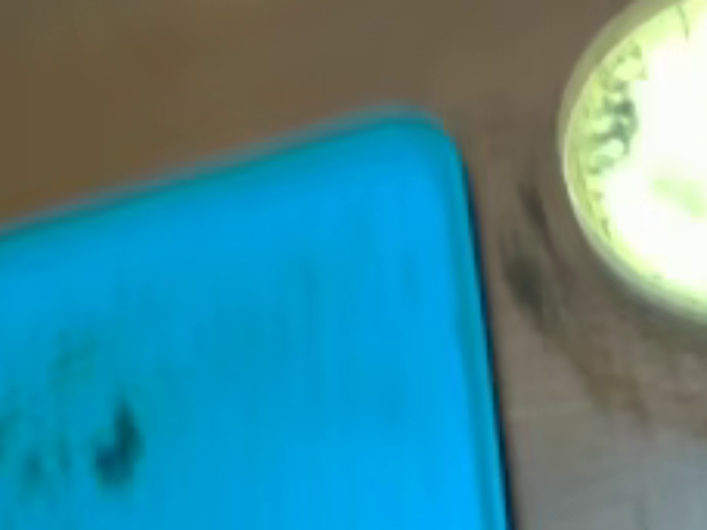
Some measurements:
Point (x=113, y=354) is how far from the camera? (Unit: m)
Its depth is about 0.561m.
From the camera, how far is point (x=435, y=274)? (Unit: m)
Roughly 0.501m from the viewpoint.
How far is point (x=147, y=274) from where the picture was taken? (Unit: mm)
Around 581mm.
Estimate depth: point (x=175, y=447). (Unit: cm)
Point (x=175, y=447) sits about 51.3cm away.
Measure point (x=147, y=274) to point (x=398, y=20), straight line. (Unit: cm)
About 21.4cm apart.
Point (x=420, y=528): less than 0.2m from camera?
No
